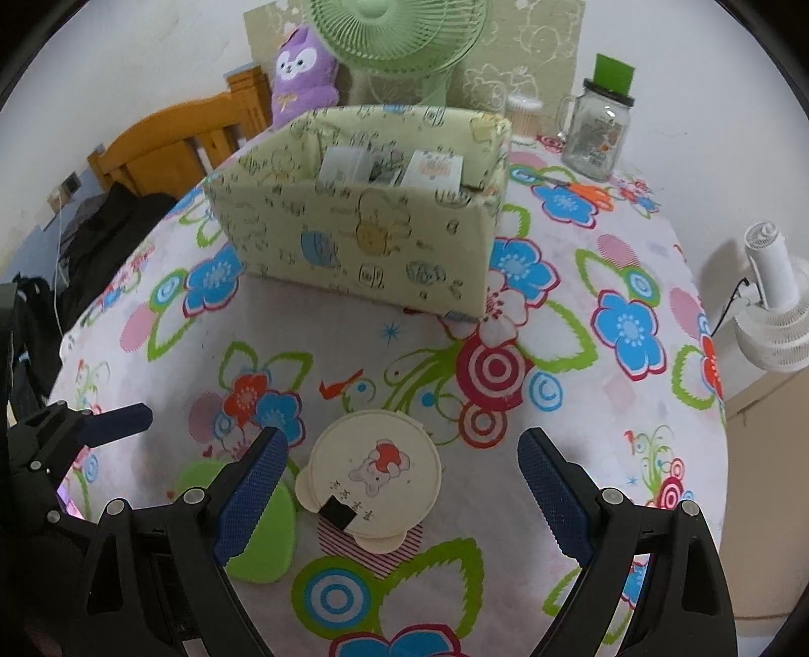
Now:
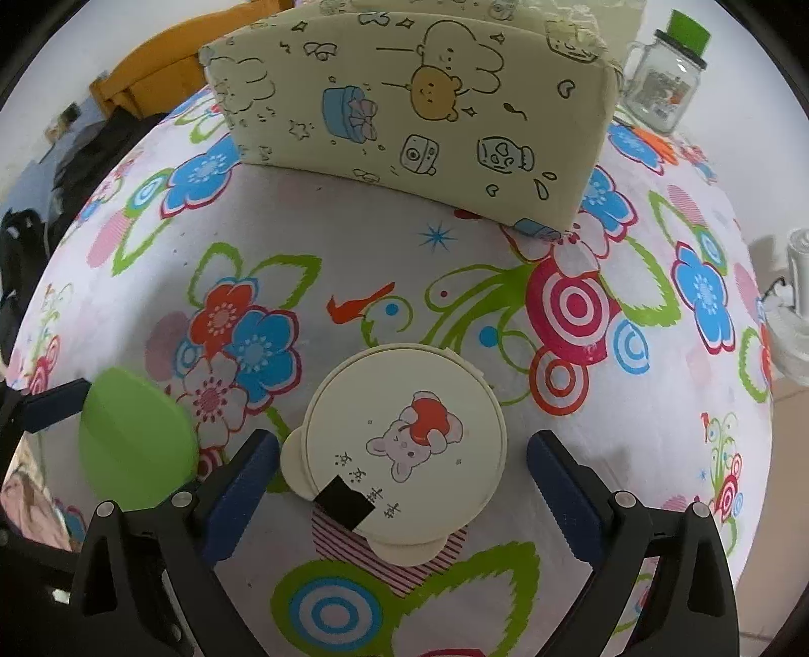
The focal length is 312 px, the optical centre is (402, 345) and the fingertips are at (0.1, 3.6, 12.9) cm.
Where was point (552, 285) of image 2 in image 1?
[476, 355]
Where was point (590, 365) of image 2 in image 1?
[507, 410]
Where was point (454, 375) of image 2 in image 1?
[402, 428]
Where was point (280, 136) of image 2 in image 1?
[274, 260]
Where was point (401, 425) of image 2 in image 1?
[370, 461]
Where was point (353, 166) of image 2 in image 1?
[329, 282]
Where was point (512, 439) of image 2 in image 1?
[447, 467]
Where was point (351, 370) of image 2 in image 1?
[337, 429]
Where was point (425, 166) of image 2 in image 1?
[376, 283]
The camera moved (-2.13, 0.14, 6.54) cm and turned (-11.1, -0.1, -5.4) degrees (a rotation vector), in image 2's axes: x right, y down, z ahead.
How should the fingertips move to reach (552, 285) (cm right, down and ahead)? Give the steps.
In image 1: (476, 355)
Lens distortion: too large to triangulate
Depth ~ 13.5 cm
Right of the camera ~ 7.2 cm
Down from the camera ~ -2.9 cm
From the fingertips = (right, down, depth) - fingertips = (7.2, -2.9, 13.5) - (0.1, 3.6, 12.9) = (7.1, -6.5, 0.6) cm
Between the fingers? no
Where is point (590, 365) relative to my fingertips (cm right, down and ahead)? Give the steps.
In image 1: (507, 410)
Lens distortion: too large to triangulate
Depth ~ 12.2 cm
Right of the camera ~ 8.5 cm
Down from the camera ~ 0.9 cm
From the fingertips = (right, down, depth) - fingertips = (8.5, 0.9, 12.2) - (0.1, 3.6, 12.9) = (8.4, -2.7, -0.7) cm
Between the fingers? no
